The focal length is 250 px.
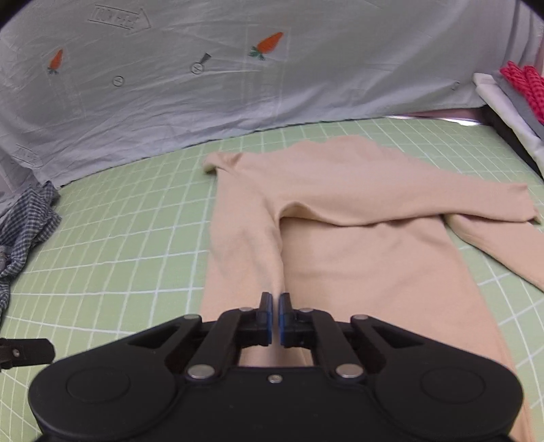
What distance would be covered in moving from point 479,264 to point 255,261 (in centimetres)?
22.5

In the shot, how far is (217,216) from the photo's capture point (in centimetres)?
26.3

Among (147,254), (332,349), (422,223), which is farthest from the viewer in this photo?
(147,254)

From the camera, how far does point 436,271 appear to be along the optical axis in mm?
205

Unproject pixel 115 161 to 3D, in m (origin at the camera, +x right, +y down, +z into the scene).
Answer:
(-0.375, -0.172, 0.478)

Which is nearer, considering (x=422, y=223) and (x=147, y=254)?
(x=422, y=223)

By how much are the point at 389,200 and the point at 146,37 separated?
0.508 m

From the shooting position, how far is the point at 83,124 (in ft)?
1.436

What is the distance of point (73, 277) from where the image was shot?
0.832 ft

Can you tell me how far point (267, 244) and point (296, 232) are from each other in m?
0.072

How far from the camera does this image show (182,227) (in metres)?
0.291

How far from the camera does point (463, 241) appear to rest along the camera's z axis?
223mm

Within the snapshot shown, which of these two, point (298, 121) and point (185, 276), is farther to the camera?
point (298, 121)

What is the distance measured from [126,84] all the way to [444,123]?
704mm

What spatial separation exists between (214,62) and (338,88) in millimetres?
248

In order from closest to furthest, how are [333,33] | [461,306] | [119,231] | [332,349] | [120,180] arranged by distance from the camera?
[332,349]
[461,306]
[119,231]
[333,33]
[120,180]

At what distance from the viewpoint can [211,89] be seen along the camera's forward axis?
16.68 inches

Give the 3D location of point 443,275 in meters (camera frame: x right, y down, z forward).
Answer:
(0.156, 0.037, 0.200)

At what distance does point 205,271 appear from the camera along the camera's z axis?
0.789ft

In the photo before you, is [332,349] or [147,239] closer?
[332,349]

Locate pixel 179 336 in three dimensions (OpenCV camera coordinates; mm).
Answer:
(-31, 31, 71)

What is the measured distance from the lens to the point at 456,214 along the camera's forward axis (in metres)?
0.229

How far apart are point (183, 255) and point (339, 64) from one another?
0.440 metres
